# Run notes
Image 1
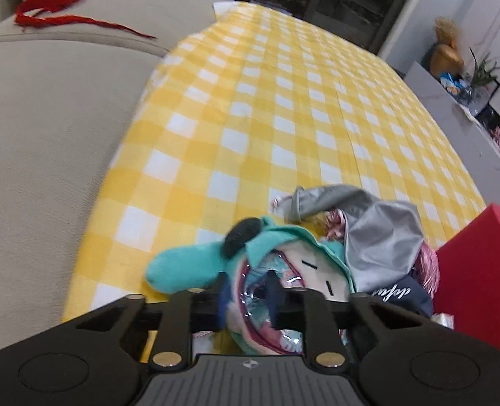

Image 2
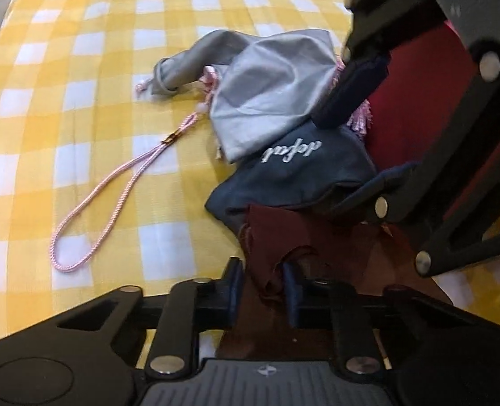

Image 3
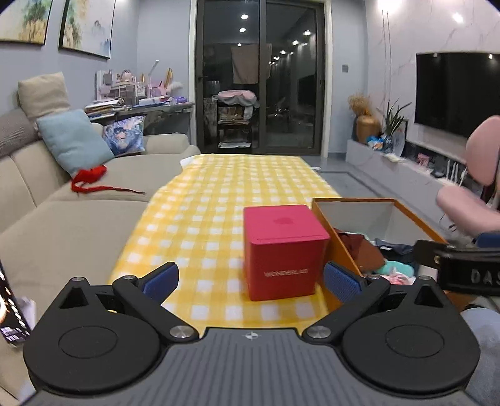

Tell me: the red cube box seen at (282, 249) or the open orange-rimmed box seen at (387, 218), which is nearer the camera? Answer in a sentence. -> Of the red cube box seen at (282, 249) and the open orange-rimmed box seen at (387, 218), nearest the camera position is the red cube box.
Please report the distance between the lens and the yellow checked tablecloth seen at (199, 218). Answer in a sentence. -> The z-distance from the camera to the yellow checked tablecloth seen at (199, 218) is 61.2 centimeters.
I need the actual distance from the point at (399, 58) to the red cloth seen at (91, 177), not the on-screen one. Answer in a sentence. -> The point at (399, 58) and the red cloth seen at (91, 177) sit about 284.6 centimeters from each other.
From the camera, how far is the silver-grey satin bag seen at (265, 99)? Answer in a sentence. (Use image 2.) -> The camera is separated from the silver-grey satin bag seen at (265, 99) by 19.2 centimeters.
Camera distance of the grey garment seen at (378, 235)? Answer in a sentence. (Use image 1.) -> The grey garment seen at (378, 235) has a depth from the camera of 21.0 centimeters.
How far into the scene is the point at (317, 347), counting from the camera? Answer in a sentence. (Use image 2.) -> The image puts the point at (317, 347) at a depth of 15.3 centimeters.
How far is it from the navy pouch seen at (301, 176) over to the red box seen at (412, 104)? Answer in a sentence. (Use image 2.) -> The direct distance between the navy pouch seen at (301, 176) and the red box seen at (412, 104) works out to 7.0 centimeters.
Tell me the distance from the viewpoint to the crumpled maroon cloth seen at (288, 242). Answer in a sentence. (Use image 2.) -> From the lens, the crumpled maroon cloth seen at (288, 242) is about 16.3 centimeters away.
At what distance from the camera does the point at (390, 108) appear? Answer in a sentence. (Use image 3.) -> The distance from the camera to the point at (390, 108) is 204.6 centimeters.
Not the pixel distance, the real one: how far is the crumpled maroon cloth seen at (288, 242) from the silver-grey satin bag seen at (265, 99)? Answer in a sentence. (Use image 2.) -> Going straight from the crumpled maroon cloth seen at (288, 242) to the silver-grey satin bag seen at (265, 99) covers 8.6 centimeters.
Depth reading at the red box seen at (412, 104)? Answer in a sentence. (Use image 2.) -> The scene depth at the red box seen at (412, 104) is 15.2 centimeters.
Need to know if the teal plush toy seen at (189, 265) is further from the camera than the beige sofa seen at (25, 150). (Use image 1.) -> no
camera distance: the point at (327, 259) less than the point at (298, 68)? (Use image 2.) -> yes
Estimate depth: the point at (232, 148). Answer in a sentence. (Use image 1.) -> The camera is separated from the point at (232, 148) by 27.2 centimeters.
